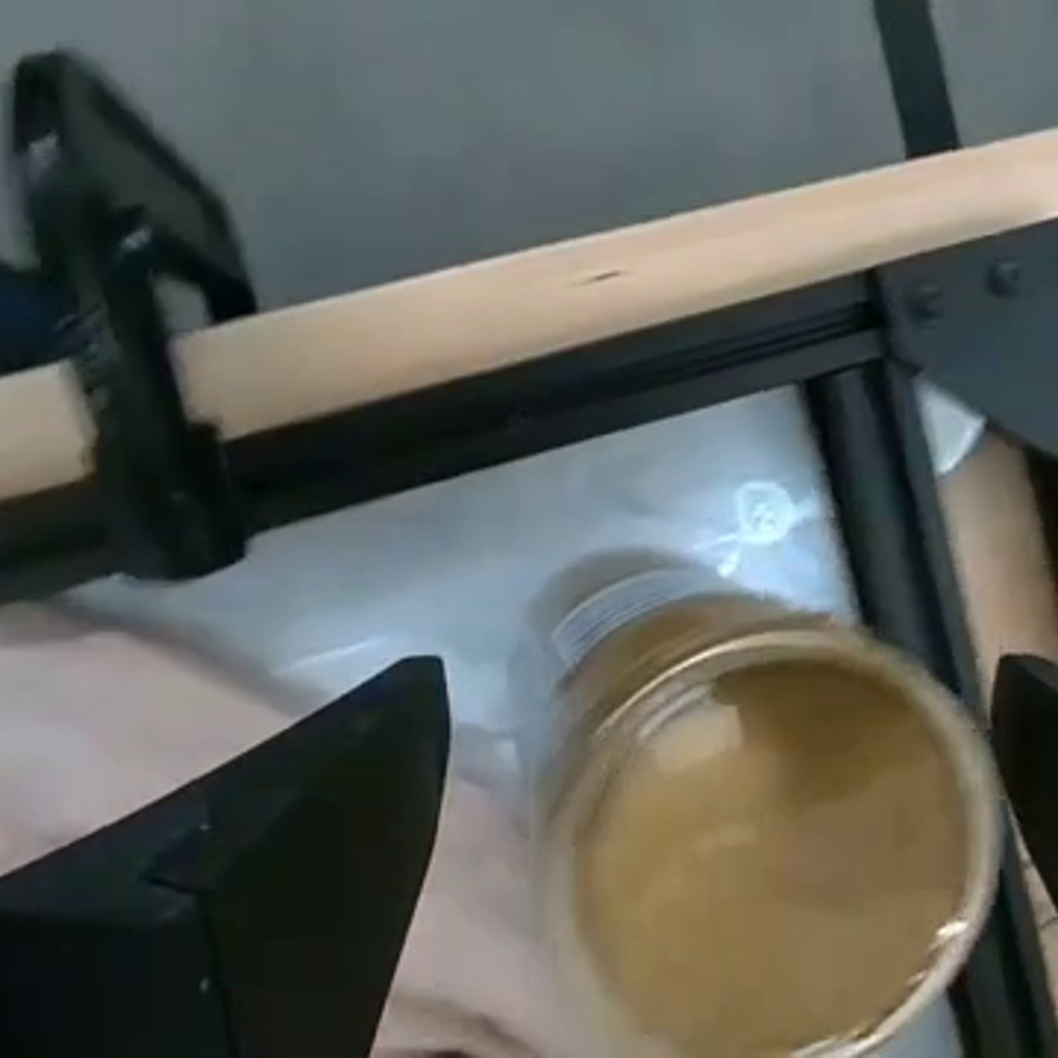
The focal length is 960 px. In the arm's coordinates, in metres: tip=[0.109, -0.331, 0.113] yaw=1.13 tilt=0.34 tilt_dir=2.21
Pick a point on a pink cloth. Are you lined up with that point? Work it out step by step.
Pink cloth: pixel (77, 715)
Going straight down, the gripper lands at: (706, 669)
Offset right in the image ~ -0.107 m
Offset up in the image ~ -0.023 m
Image right, in the arm's axes = (cos(yaw), sin(yaw)) = (cos(1.13), sin(1.13)) = (0.427, 0.904)
Image up, in the arm's axes = (-sin(yaw), cos(yaw)) = (-0.904, 0.427)
Move = offset right * image right + offset up * image up = -0.107 * (0.427, 0.904) + (-0.023) * (-0.904, 0.427) = (-0.025, -0.107) m
New position = tip + move = (0.109, -0.331) + (-0.025, -0.107) = (0.084, -0.438) m
Distance to move = sqrt((-0.025)**2 + (-0.107)**2) = 0.110 m
Lined up (within 0.02 m)? 0.110 >= 0.02, so no
